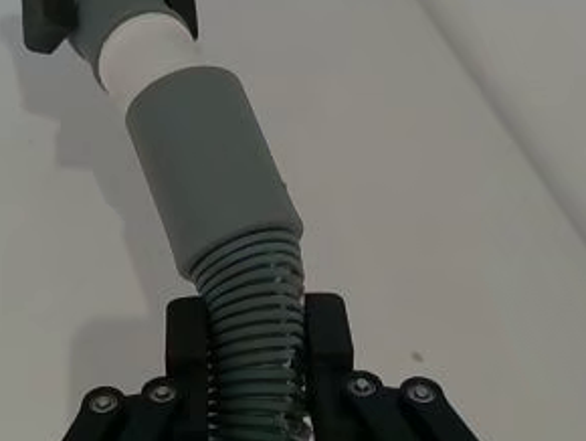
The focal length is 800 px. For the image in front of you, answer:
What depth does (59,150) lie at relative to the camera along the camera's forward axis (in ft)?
1.076

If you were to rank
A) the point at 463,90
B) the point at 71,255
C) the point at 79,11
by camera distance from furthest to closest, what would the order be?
1. the point at 463,90
2. the point at 71,255
3. the point at 79,11

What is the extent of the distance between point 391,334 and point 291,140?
0.342 feet

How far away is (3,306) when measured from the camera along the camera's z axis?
11.00 inches

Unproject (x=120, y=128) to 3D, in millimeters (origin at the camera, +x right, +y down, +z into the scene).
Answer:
(-76, -41, 346)

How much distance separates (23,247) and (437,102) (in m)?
0.241

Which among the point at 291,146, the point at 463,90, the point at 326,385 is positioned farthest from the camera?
the point at 463,90

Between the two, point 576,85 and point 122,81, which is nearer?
point 122,81

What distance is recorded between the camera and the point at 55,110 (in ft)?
1.114

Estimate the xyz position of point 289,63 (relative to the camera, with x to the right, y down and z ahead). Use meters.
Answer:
(-0.002, -0.081, 0.412)

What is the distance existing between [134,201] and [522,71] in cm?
26.7

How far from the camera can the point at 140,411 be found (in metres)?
0.146

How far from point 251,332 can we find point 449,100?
1.009 ft

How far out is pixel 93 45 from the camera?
191 millimetres

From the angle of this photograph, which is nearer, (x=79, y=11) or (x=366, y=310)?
(x=79, y=11)

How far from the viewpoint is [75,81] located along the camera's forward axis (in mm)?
353

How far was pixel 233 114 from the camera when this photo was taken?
181 mm

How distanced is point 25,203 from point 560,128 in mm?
307

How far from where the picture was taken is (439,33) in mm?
478

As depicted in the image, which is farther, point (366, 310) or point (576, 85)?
point (576, 85)

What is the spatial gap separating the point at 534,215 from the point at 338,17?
0.498 feet

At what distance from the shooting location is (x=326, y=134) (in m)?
0.391

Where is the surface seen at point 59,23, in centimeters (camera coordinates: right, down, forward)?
(-5.8, -4.9, 19.3)
